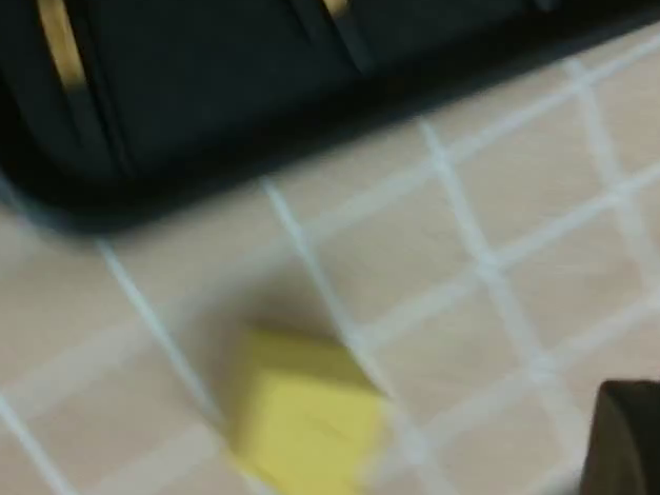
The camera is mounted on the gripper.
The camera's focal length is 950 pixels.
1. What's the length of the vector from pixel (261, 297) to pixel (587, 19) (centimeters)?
12.3 centimeters
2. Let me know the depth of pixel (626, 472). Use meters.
0.103 meters
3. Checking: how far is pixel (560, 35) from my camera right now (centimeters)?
27.1 centimeters
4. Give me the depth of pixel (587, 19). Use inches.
10.7 inches
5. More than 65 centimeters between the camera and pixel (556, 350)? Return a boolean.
False
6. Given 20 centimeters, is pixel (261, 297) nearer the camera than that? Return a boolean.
False
